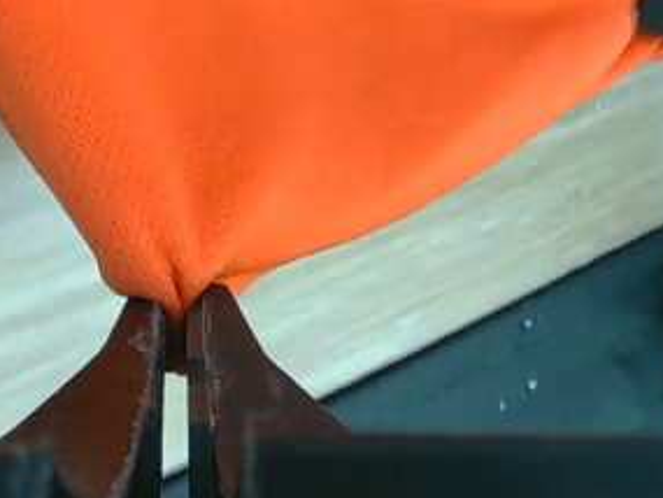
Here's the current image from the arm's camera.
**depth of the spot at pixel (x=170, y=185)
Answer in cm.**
14.7 centimetres.

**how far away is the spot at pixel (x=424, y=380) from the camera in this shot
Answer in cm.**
33.0 centimetres.

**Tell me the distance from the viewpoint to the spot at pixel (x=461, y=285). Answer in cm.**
33.3 centimetres.

